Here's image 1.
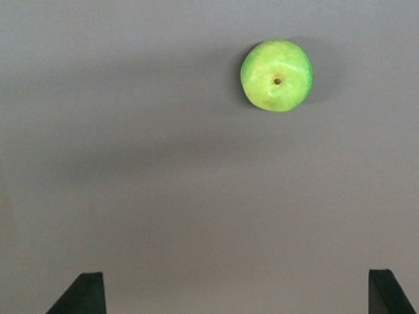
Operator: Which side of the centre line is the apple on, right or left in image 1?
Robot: right
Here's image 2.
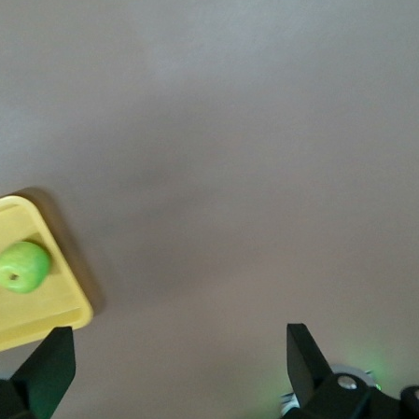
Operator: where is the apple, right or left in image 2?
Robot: left
